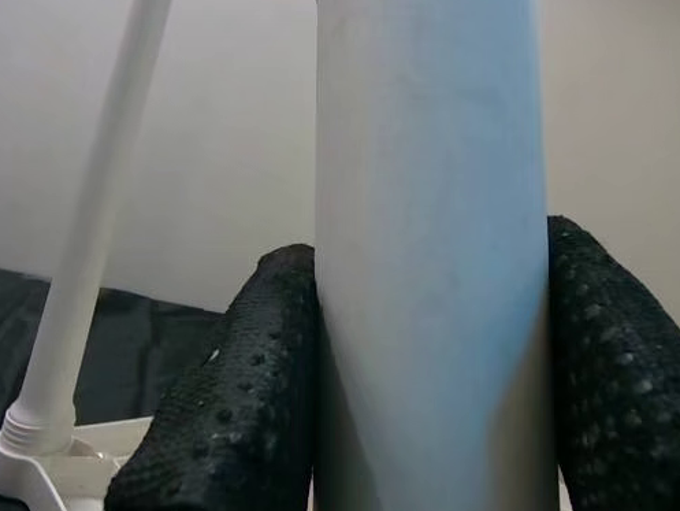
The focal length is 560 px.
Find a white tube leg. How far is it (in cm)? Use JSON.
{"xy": [431, 211], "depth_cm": 7.4}
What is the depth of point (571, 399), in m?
0.069
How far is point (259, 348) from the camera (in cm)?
6.4
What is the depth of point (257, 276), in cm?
8.2
